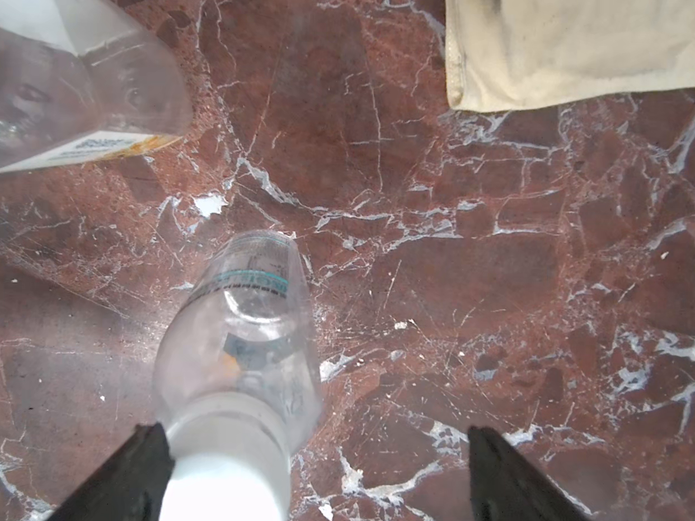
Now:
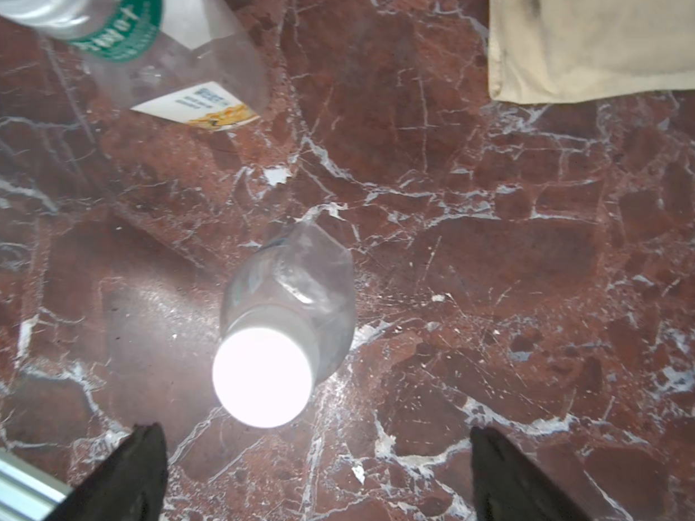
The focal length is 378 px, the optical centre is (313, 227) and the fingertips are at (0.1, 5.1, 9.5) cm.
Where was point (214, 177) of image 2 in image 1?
[132, 211]
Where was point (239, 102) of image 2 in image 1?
[148, 135]
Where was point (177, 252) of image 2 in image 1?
[95, 303]
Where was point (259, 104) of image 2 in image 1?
[180, 123]
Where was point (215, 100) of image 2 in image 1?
[110, 144]
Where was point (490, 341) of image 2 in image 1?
[455, 363]
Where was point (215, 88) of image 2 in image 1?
[105, 135]
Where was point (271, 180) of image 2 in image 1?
[203, 210]
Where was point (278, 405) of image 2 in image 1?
out of view
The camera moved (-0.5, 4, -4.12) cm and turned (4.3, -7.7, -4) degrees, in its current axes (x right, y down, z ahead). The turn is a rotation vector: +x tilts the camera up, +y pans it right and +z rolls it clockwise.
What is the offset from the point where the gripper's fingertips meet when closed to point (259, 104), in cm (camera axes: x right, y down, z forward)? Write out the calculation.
Match in image 1: (180, 123)
Lens distortion: small
Without the rotation = (180, 123) rotated by (-4.3, 7.7, 4) degrees = (243, 149)
Disparity in y = 149 - 104 = 45 px
Pixels from centre = 149 - 227 = -78 px
Depth = (focal length * move down - pixels from centre * move ahead) / disparity = (378 * 4 - (-78) * (-4.12)) / 45 = (1512 - 321.36) / 45 = 1190.64 / 45 = 26.5 cm
Right of the camera ~ -3.8 cm
Down from the camera ~ -8.0 cm
From the fingertips = (right, down, depth) - fingertips = (-3.8, -8.0, 26.5) - (0.1, 5.1, 9.5) = (-3.9, -13.1, 17.0) cm
Between the fingers? no
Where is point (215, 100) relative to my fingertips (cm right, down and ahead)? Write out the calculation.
Match in image 1: (110, 144)
Lens distortion: small, but non-square pixels can throw off triangulation
Depth ~ 20.6 cm
Right of the camera ~ -5.4 cm
Down from the camera ~ -6.4 cm
From the fingertips = (right, down, depth) - fingertips = (-5.4, -6.4, 20.6) - (0.1, 5.1, 9.5) = (-5.5, -11.5, 11.1) cm
Between the fingers? no
